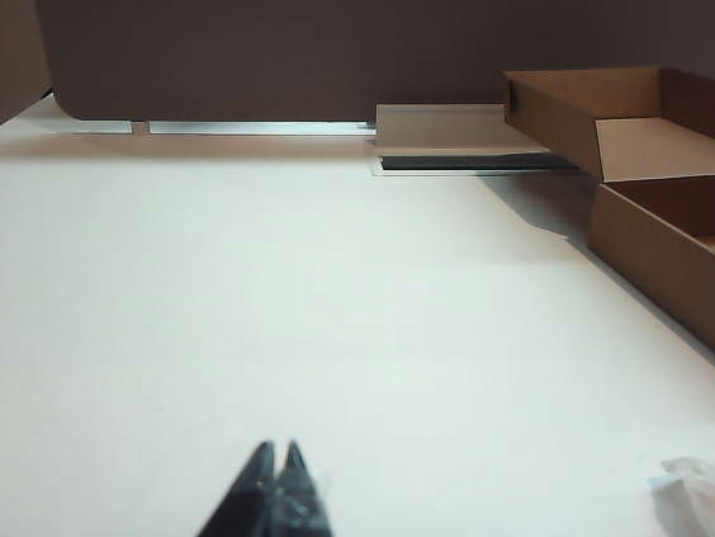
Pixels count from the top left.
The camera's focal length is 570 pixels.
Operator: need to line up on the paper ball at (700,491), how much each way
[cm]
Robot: 17.3 centimeters right and 14.8 centimeters down
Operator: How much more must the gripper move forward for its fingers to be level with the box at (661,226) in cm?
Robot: Around 30.7 centimeters
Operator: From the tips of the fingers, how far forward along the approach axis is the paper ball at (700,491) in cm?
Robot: Around 10.8 centimeters
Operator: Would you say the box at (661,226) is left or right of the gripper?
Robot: Right
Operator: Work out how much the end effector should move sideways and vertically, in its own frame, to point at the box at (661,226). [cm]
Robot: 24.2 centimeters right and 11.9 centimeters down
